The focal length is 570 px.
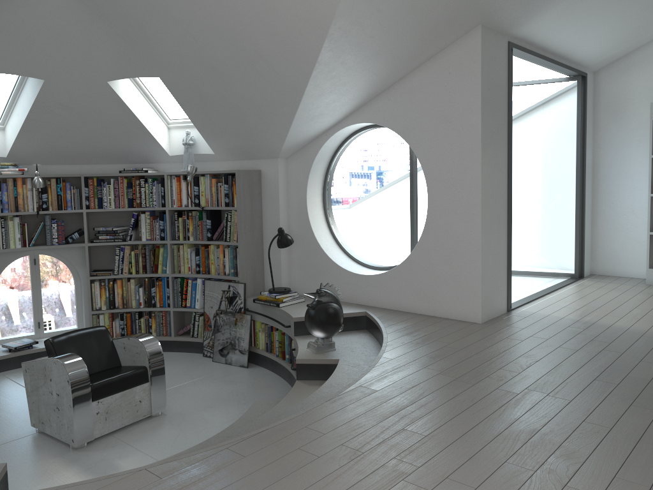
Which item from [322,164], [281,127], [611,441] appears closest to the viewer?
[611,441]

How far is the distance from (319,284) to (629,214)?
12.5 feet

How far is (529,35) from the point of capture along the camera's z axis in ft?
16.7

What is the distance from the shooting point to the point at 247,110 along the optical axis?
17.3 ft

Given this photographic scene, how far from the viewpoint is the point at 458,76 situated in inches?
186

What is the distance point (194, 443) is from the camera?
4198 mm

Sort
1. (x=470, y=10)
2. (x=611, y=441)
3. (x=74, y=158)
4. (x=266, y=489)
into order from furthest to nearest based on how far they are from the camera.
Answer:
1. (x=74, y=158)
2. (x=470, y=10)
3. (x=611, y=441)
4. (x=266, y=489)

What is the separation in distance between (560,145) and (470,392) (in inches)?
1037

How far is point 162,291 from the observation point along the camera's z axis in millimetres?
6477

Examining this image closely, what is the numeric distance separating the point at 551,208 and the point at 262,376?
24.6 meters

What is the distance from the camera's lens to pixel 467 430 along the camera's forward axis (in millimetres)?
2747

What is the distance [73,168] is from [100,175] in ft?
1.55

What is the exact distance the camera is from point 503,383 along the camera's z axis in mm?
3355

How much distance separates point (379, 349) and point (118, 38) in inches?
137

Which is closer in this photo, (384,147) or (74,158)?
(74,158)

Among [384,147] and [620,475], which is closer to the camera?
[620,475]

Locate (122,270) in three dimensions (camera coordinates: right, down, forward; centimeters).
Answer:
(-233, 49, 645)

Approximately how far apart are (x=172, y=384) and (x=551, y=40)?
16.1 ft

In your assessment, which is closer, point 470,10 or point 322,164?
point 470,10

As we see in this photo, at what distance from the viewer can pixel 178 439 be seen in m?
4.27

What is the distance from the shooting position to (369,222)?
25.7 meters

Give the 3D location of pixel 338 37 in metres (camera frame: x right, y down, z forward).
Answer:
(0.08, -1.35, 4.00)

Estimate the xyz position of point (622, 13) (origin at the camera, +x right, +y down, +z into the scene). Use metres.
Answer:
(2.79, -2.02, 5.32)
